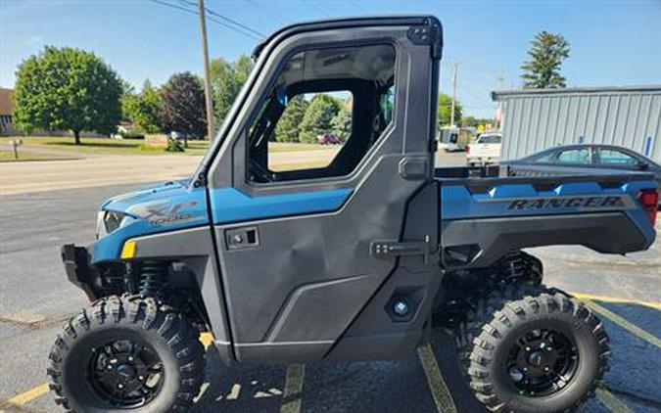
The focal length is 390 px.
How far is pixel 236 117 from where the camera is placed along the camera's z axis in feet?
7.16

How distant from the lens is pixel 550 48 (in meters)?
61.0

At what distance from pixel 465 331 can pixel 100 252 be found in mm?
2330

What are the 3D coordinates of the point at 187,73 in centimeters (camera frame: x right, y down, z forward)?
(-2041, -1894, 5638)

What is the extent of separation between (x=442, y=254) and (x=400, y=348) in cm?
63

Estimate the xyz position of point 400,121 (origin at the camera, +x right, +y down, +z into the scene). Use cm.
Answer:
(39, -47, 220)

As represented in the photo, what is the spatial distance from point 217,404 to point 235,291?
104cm

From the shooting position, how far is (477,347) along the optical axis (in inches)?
97.0

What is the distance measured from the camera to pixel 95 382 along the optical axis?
2.46 m

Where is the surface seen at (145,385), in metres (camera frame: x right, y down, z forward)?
(-1.16, 1.12, 2.47)

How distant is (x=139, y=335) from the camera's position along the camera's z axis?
7.66 feet

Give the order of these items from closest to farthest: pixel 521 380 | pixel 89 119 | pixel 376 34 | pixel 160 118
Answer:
pixel 376 34 → pixel 521 380 → pixel 89 119 → pixel 160 118

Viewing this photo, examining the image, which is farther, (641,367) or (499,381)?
(641,367)

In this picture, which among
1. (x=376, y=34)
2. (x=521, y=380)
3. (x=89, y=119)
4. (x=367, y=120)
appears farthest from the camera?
(x=89, y=119)

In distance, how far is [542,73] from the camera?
61594 mm

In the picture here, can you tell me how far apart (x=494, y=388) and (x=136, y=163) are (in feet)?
91.5

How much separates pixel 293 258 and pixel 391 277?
0.59 metres

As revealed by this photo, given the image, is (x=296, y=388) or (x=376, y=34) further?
(x=296, y=388)

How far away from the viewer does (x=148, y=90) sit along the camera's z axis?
64.0 metres

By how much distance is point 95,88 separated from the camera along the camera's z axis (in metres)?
48.0

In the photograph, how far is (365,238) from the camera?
2.24 metres

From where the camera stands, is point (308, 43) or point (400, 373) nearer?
point (308, 43)

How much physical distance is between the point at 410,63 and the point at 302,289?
140cm
